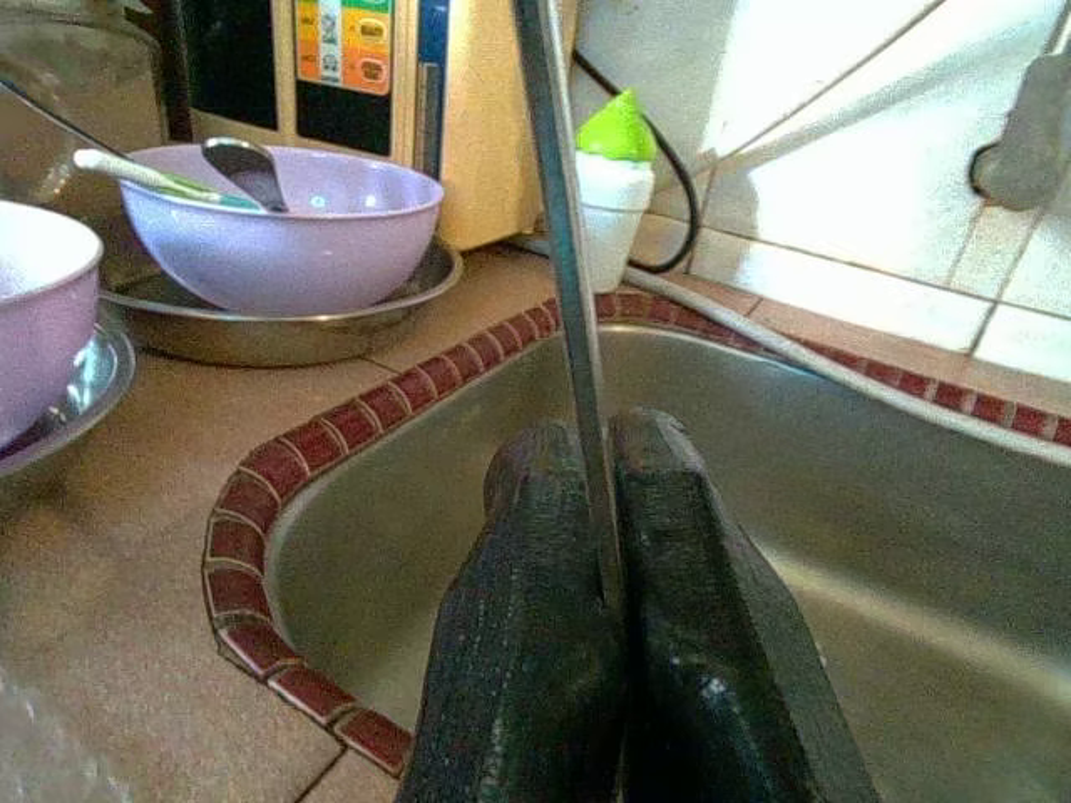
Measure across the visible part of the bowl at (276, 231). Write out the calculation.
True size ~ 12.1 cm
Opposite edges: (136, 231), (432, 231)
Size in pixels = 432 - 136 = 296 px
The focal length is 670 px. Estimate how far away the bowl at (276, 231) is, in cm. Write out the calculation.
Depth = focal length * true size / size in pixels = 670 * 12.1 / 296 = 27.4 cm
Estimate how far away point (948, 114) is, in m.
0.390
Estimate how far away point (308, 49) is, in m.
0.377
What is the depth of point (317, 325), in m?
0.268
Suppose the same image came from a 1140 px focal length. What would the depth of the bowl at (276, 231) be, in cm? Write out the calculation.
Depth = focal length * true size / size in pixels = 1140 * 12.1 / 296 = 46.6 cm
